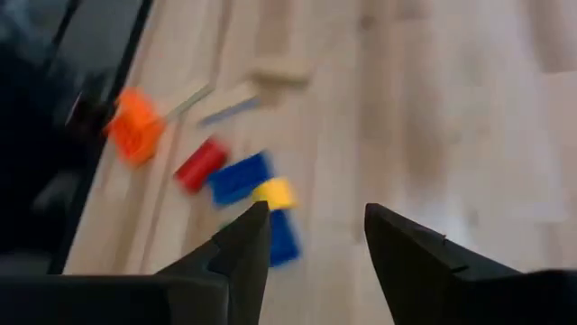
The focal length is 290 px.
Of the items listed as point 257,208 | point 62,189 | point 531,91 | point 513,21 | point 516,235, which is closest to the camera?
point 257,208

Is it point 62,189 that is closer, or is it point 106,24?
point 62,189

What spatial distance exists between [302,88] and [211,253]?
0.29 metres

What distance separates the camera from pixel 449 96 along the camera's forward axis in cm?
29.7

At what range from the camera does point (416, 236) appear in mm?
75

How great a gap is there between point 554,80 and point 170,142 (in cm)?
41.0

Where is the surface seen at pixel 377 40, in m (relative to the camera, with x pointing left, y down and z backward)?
(-0.099, -0.145, -0.341)

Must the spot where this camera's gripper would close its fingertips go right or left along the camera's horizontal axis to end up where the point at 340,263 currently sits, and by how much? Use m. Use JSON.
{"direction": "right", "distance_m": 0.033}

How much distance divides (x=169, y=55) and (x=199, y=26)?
0.197 ft

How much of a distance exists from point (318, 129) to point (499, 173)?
0.17 metres

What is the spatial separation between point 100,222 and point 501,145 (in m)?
0.43

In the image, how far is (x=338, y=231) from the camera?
275 mm

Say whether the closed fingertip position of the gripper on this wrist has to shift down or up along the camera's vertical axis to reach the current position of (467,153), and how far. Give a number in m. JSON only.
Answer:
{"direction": "up", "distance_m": 0.028}

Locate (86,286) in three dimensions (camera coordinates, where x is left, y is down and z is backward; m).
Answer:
(0.025, 0.015, -0.034)

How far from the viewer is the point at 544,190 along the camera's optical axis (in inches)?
9.78

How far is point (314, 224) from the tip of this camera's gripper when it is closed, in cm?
17.7

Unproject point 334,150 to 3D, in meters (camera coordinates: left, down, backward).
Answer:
(-0.044, -0.014, -0.304)

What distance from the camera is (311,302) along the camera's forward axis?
25.8 centimetres

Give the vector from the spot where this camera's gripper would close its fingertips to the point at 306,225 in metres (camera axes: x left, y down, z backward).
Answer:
(-0.003, 0.040, -0.174)

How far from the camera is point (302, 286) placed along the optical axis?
264mm

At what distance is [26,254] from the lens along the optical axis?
13.29 inches

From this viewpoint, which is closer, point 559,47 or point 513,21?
point 559,47

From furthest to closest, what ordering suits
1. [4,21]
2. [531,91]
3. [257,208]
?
[4,21] → [531,91] → [257,208]

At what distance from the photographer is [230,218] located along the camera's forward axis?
30.3 cm

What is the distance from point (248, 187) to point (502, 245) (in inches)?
8.93

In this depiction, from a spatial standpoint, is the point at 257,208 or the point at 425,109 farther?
the point at 425,109

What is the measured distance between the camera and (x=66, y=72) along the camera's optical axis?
40.4 cm
